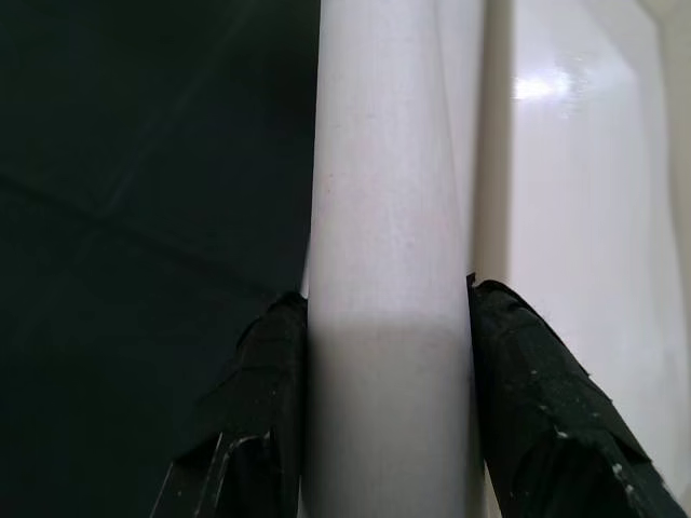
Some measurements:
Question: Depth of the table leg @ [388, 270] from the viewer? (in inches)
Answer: 3.2 inches.

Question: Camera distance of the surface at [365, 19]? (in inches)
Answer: 3.9 inches.

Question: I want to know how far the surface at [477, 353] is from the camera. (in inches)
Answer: 3.1 inches.

